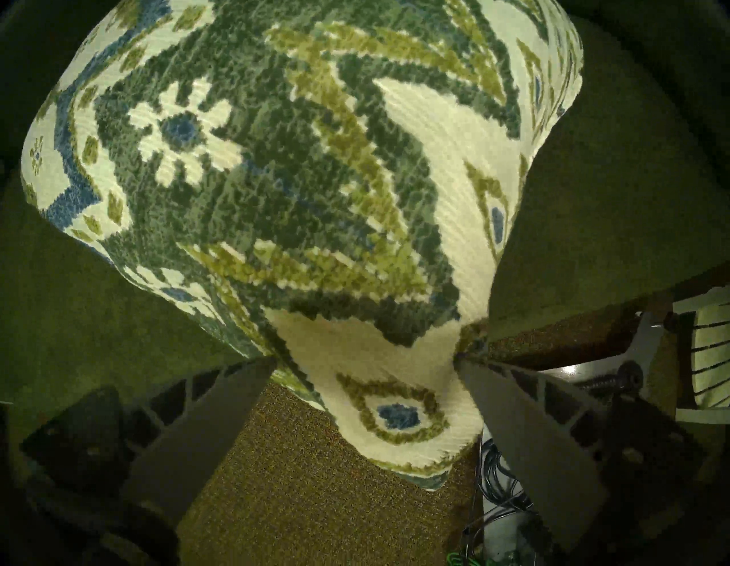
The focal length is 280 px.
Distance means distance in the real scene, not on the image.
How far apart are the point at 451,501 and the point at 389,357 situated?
2.727 ft

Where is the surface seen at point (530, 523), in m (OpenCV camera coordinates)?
(0.405, 0.582, 0.541)

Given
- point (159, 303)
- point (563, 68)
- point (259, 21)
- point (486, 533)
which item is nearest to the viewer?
point (259, 21)

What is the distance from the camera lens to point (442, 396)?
10.8cm

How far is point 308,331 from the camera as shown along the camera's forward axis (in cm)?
10.1

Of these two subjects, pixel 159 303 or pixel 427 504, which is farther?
pixel 427 504

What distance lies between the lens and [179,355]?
27.5 cm

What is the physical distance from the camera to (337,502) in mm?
686

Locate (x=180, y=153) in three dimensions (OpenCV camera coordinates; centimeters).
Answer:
(-6.6, -4.6, 8.9)

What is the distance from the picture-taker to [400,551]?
64.5cm

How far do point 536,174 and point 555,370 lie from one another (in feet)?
1.904

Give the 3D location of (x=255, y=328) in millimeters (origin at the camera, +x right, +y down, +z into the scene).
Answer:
(-44, 18, 109)

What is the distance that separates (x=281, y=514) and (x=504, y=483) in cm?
59.8

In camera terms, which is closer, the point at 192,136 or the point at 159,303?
the point at 192,136

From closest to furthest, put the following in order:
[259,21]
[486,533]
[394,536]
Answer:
[259,21]
[486,533]
[394,536]

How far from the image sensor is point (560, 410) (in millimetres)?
69

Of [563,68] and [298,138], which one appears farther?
[563,68]

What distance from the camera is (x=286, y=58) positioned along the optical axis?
3.08 inches

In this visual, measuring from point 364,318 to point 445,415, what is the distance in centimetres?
5.7

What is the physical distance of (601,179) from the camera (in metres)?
0.279

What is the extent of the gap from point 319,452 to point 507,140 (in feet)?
2.701

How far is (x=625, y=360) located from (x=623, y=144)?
65.1cm

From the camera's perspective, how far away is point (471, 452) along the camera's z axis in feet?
2.286
